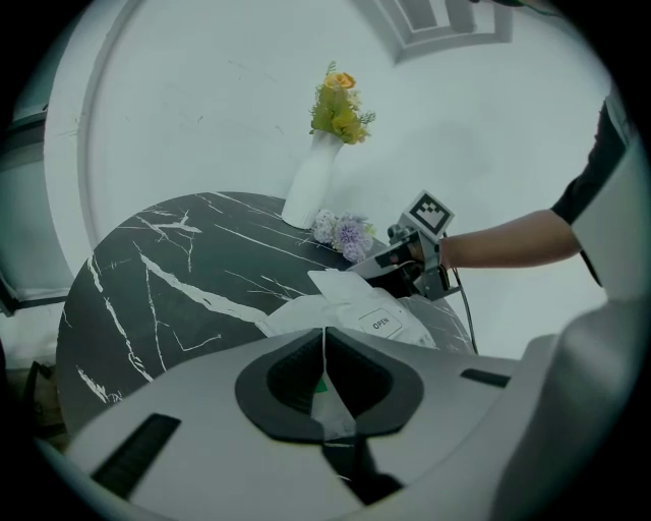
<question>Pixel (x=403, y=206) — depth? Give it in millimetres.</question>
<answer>575 millimetres</answer>
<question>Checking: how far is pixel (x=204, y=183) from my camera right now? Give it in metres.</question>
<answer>0.363 metres</answer>
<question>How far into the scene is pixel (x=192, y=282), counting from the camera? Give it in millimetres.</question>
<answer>142 millimetres</answer>
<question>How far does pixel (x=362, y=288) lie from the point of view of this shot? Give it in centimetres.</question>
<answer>18.5 centimetres</answer>
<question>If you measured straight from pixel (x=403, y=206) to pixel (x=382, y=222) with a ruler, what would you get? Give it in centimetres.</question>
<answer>11.1 centimetres</answer>
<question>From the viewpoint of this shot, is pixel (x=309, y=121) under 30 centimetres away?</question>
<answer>No</answer>
